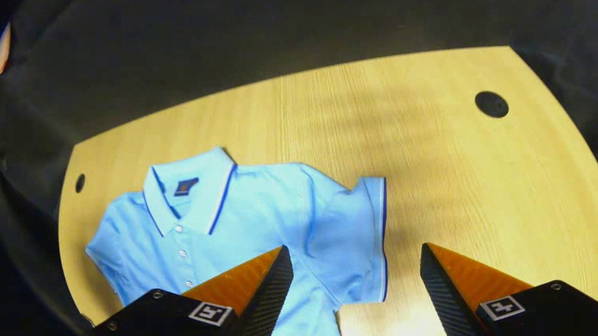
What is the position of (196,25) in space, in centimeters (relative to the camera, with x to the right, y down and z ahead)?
(-15.1, -20.6, 26.7)

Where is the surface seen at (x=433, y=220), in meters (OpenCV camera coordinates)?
(0.138, 0.067, 0.234)

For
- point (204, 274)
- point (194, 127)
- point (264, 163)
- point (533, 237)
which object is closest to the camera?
point (533, 237)

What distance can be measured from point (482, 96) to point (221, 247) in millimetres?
424

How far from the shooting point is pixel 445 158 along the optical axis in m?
0.26

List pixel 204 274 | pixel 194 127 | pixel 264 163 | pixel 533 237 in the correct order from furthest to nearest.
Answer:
pixel 194 127 > pixel 264 163 > pixel 204 274 > pixel 533 237

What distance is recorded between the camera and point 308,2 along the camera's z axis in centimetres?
25.2

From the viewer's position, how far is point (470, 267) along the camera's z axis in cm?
9.6

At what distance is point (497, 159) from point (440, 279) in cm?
23.5

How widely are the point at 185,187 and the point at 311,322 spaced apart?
0.26 metres

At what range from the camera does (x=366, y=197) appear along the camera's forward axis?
0.855 feet

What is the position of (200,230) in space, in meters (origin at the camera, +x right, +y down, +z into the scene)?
(-0.128, 0.092, 0.297)

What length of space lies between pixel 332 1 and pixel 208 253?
0.39 m

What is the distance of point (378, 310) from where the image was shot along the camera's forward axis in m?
0.21

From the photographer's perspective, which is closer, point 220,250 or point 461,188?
point 461,188

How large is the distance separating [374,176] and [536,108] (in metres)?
0.29

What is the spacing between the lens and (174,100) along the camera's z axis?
17.22 inches

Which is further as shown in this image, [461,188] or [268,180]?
[268,180]

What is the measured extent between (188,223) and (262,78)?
0.954 ft

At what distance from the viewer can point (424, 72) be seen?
334mm

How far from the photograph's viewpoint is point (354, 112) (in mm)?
333

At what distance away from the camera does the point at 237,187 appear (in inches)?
12.27
